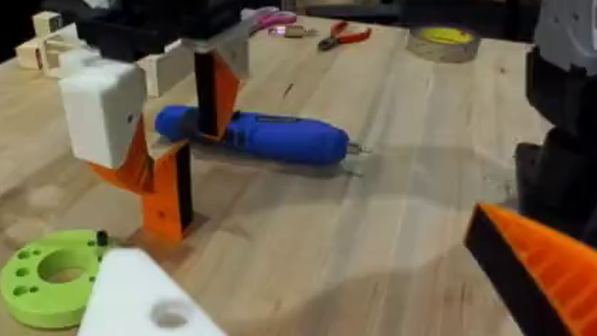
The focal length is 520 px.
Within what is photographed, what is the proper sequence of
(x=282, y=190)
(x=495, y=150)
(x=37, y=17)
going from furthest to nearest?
(x=37, y=17), (x=495, y=150), (x=282, y=190)

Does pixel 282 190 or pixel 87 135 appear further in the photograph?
pixel 282 190

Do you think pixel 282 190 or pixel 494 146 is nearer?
pixel 282 190

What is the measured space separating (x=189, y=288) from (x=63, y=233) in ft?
0.366

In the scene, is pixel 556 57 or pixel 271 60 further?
pixel 271 60

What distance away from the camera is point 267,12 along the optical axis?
3.182ft

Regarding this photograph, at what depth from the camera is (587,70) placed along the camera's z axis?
0.392 meters

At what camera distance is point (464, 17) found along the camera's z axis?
2056mm

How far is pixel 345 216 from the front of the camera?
1.548ft

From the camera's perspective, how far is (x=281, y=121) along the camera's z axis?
525mm

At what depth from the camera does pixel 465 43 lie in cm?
82.1

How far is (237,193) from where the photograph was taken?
48.8 cm

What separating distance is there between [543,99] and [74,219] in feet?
1.315

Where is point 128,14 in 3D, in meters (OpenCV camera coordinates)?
(-0.102, -0.092, 0.302)

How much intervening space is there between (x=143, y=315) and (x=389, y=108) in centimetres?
57.3

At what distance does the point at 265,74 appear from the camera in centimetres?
74.2

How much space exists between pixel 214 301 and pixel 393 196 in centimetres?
21.2

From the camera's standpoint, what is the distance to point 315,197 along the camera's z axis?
19.36 inches

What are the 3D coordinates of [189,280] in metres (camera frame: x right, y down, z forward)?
(-0.084, 0.086, 0.386)

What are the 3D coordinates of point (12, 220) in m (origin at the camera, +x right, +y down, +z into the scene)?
(-0.252, 0.046, 0.427)

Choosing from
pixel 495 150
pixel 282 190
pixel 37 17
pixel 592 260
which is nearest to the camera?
pixel 592 260

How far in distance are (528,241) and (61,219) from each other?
0.375m
